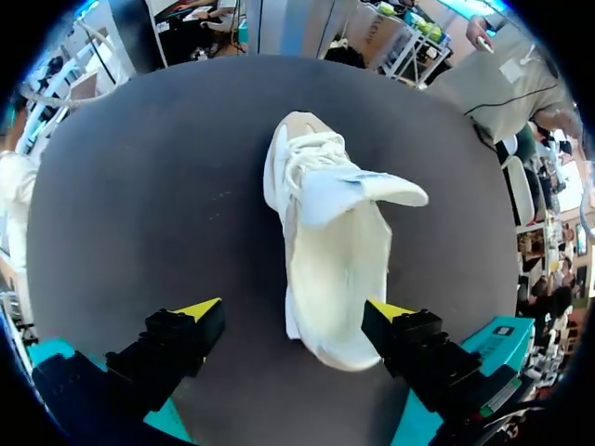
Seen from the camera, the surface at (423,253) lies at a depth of 266 mm.
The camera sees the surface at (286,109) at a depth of 277 mm.
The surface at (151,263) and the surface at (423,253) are 403 mm apart.
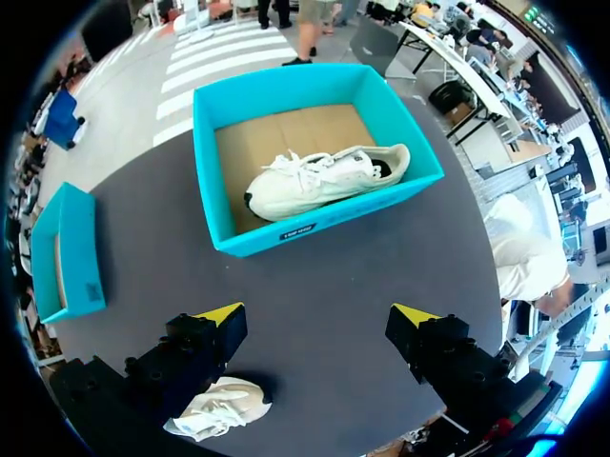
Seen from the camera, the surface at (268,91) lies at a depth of 323 mm.
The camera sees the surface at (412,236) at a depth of 413 mm.
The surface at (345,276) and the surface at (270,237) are 178 mm apart.
